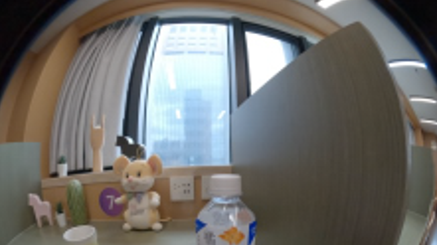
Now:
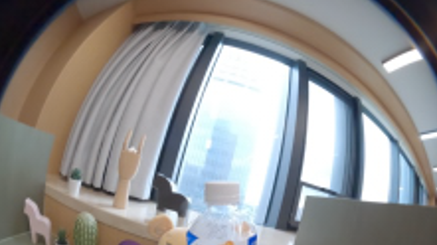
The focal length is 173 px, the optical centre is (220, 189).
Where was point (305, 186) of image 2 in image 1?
hidden
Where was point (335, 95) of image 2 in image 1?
[279, 39]
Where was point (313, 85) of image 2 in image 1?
[251, 35]
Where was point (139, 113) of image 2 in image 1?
[99, 101]
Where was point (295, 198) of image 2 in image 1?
hidden
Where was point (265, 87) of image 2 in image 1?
[205, 48]
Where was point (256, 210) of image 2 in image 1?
[219, 152]
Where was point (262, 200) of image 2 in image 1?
[222, 143]
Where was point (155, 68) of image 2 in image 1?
[104, 64]
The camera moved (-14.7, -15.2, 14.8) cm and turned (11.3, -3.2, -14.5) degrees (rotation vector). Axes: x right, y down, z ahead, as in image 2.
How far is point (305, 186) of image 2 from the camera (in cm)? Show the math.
Same point in image 1: hidden, so can't triangulate
Estimated depth ≈ 114.6 cm
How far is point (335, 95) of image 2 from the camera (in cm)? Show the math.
Same point in image 1: (279, 39)
Lens distortion: too large to triangulate
Estimated depth ≈ 120.9 cm
